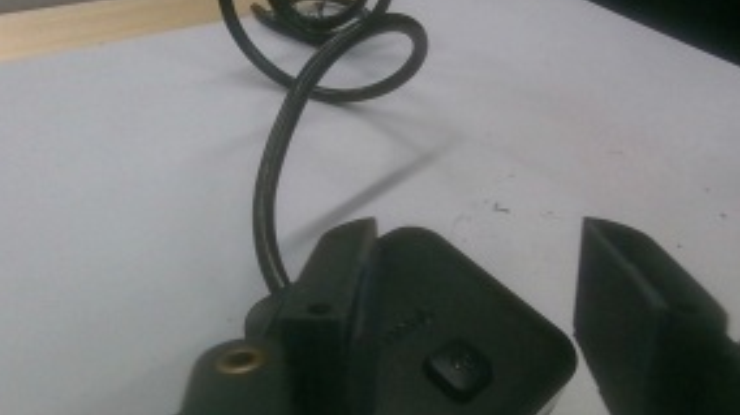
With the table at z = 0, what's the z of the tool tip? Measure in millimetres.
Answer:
81mm
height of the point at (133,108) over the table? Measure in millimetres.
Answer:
0mm
